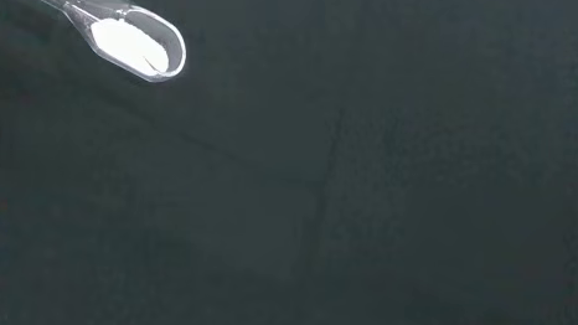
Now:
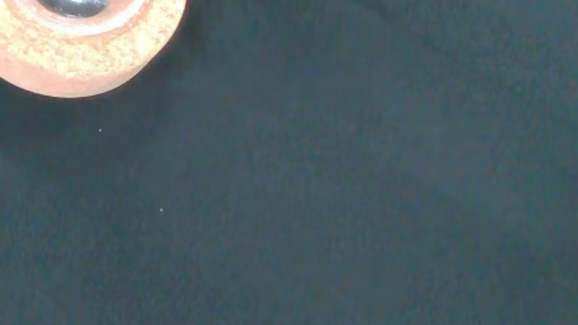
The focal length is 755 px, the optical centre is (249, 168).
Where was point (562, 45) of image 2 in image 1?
[295, 127]
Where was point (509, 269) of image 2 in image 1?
[261, 303]
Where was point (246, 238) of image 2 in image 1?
[37, 299]
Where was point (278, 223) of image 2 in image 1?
[64, 285]
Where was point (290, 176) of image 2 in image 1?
[73, 247]
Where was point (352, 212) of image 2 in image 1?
[127, 271]
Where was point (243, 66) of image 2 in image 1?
[29, 166]
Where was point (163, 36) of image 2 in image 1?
out of view
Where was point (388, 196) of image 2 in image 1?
[157, 255]
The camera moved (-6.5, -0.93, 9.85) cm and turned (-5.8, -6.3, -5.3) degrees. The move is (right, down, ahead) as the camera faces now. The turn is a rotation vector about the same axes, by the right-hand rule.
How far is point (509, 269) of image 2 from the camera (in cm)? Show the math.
Same point in image 1: (261, 303)
Lens distortion: small
Corrected for the turn = (261, 303) rotated by (5.8, 6.3, 5.3) degrees = (335, 230)
Shift in x = 335 - 509 = -174 px
Pixels from centre = 335 - 249 = 86 px
Depth = (focal length * move right - pixels from centre * move ahead) / shift = (755 * (-6.5) - 86 * 9.85) / (-174) = (-4907.5 - 847.1) / (-174) = -5754.6 / (-174) = 33.1 cm
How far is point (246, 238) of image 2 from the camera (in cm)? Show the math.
Same point in image 1: (37, 299)
Lens distortion: small
Corrected for the turn = (37, 299) rotated by (5.8, 6.3, 5.3) degrees = (119, 204)
Shift in x = 119 - 246 = -127 px
Pixels from centre = 119 - 249 = -130 px
Depth = (focal length * move right - pixels from centre * move ahead) / shift = (755 * (-6.5) - (-130) * 9.85) / (-127) = (-4907.5 - (-1280.5)) / (-127) = -3627 / (-127) = 28.6 cm
